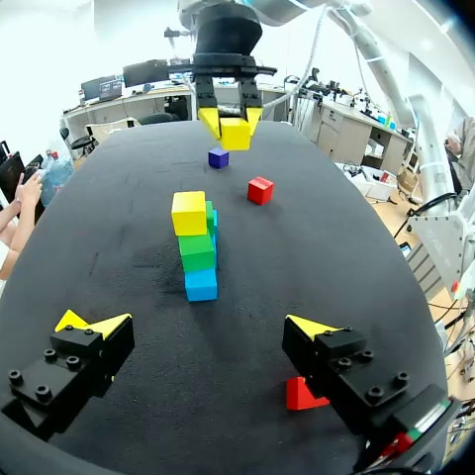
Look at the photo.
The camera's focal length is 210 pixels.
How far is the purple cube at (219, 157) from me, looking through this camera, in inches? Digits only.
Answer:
15.4
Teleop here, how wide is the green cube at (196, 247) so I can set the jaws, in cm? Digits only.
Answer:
3.0
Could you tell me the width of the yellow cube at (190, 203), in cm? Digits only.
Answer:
3.1
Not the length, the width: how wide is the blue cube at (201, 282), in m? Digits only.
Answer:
0.030
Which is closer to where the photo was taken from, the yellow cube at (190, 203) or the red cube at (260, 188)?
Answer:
yellow cube
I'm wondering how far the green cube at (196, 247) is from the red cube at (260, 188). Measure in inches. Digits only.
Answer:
6.7
